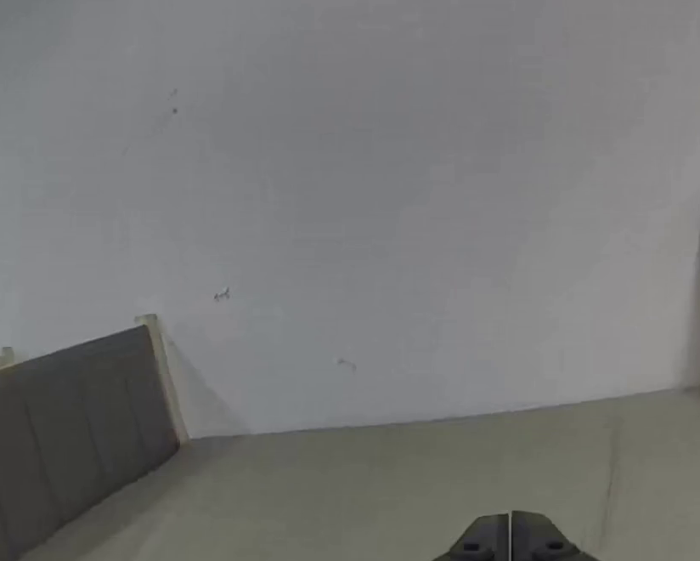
range to the surface at (149, 163) (cm): 139.4
line length the surface at (690, 548) to the surface at (355, 407) (cm): 90.1
depth of the surface at (508, 395) (cm): 109.5
